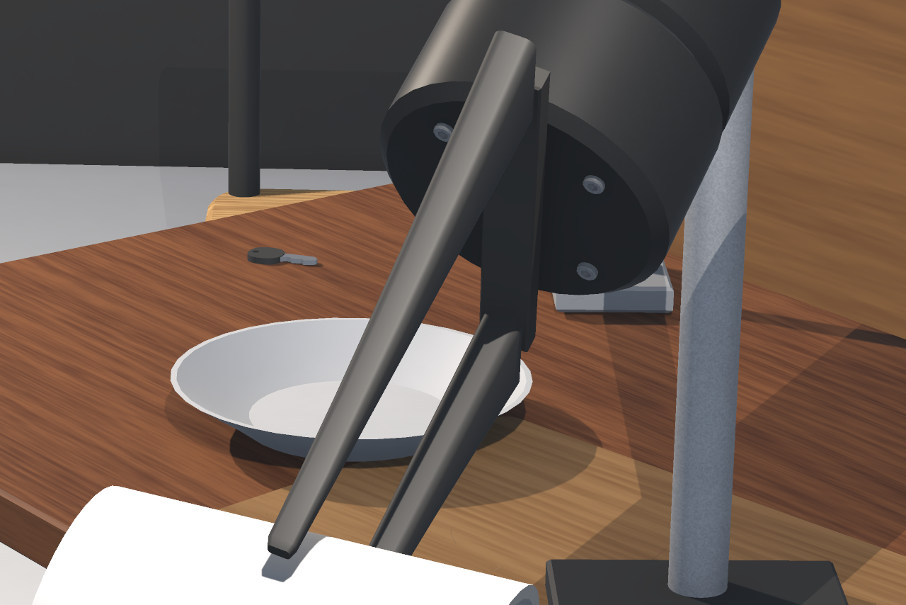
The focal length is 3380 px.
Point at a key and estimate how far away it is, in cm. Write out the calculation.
Position in the image: (277, 256)
Endpoints: (247, 255), (313, 256)
Span in pixels = sqrt((313 - 247)^2 + (256 - 255)^2) = 66 px
Actual span ≈ 3.8 cm
Distance from the camera = focal length * actual span / span in pixels = 3380 * 3.8 / 66 = 194.6 cm
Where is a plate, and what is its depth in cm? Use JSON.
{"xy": [305, 375], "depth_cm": 171.7}
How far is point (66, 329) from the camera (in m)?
1.806
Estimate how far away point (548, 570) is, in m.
1.465
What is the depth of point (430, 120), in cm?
77.1
